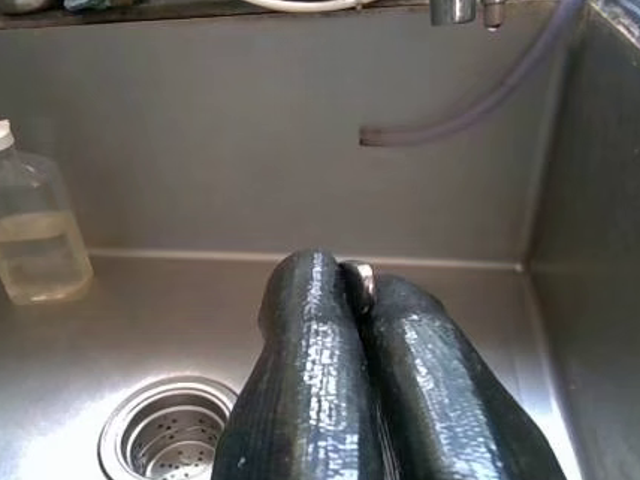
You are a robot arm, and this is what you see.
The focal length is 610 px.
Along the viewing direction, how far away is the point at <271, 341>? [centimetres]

7.1

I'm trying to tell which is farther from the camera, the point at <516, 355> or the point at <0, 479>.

point at <516, 355>

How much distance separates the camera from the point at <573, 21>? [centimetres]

41.1

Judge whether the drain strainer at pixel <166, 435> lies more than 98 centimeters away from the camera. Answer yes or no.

No

